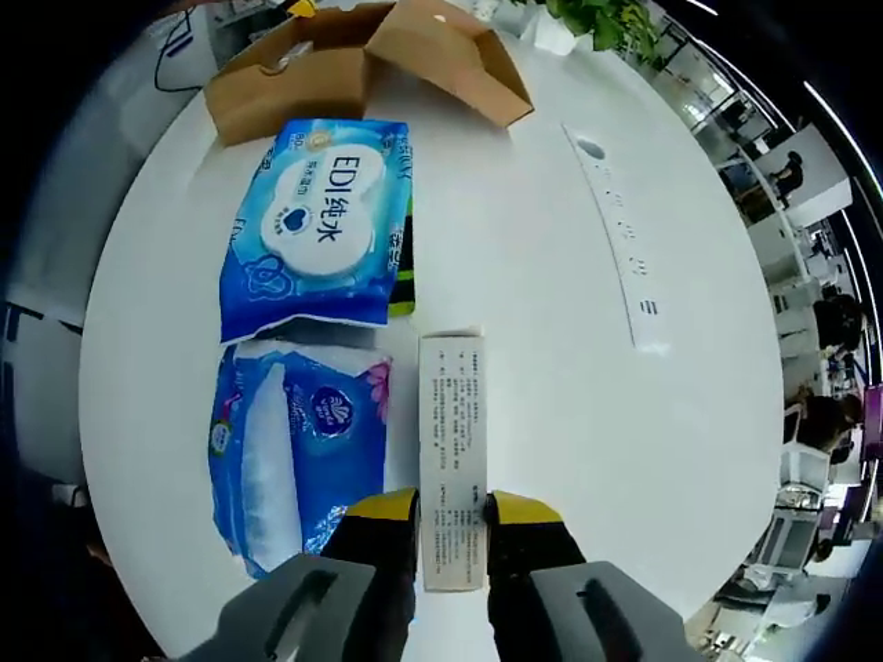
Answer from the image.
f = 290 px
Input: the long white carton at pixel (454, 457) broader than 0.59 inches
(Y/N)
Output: Y
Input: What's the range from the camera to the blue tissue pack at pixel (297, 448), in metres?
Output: approx. 0.097 metres
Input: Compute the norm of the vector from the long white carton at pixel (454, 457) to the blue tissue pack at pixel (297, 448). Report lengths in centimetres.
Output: approx. 6.2 centimetres
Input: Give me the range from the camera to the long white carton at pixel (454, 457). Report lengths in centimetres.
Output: approx. 11.0 centimetres
